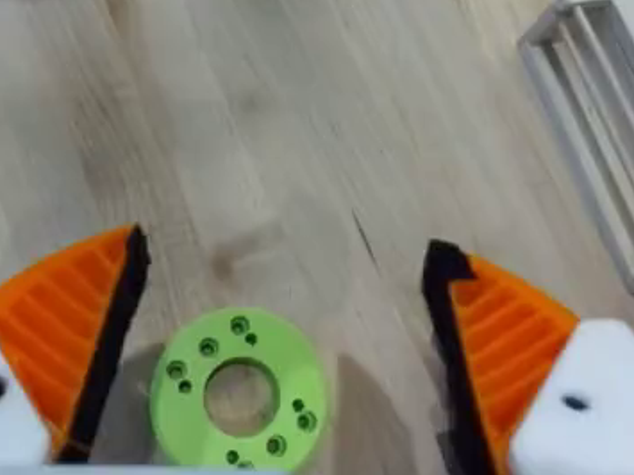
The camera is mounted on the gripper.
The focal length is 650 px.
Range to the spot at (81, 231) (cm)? 34.3 centimeters
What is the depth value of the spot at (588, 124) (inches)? 17.1 inches
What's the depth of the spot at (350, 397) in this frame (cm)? 35.4 centimeters
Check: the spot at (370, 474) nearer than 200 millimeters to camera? No
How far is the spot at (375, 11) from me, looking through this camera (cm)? 43.6 centimeters
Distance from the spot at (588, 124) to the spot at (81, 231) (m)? 0.324 meters
